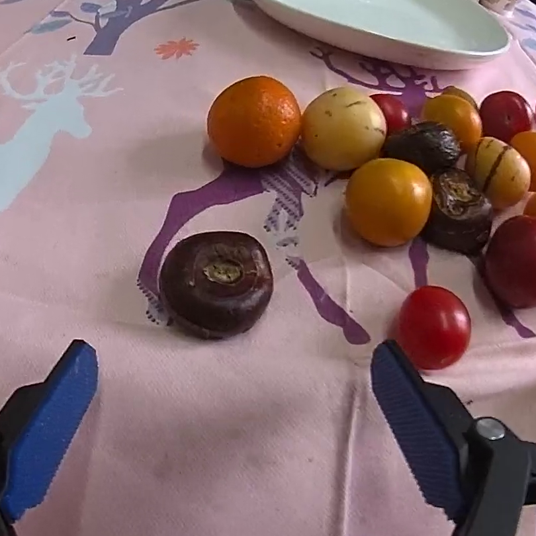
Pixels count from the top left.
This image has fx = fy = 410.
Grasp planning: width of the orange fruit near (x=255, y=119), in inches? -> ~1.8 inches
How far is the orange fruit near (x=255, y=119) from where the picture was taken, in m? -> ~0.174 meters
